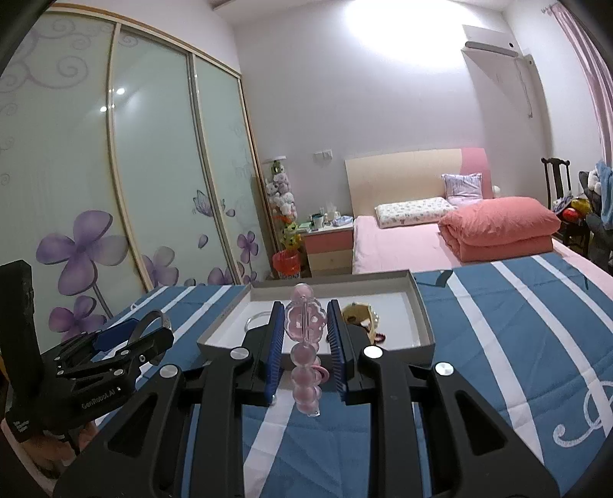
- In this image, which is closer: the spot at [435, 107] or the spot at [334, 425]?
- the spot at [334, 425]
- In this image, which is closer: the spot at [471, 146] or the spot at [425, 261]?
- the spot at [425, 261]
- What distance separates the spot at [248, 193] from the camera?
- about 2.12 m
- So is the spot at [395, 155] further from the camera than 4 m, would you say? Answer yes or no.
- no
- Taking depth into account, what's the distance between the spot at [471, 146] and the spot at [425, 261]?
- about 1.62 m
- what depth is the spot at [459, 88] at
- about 1.60 m
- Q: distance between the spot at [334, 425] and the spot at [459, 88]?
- about 2.74 m
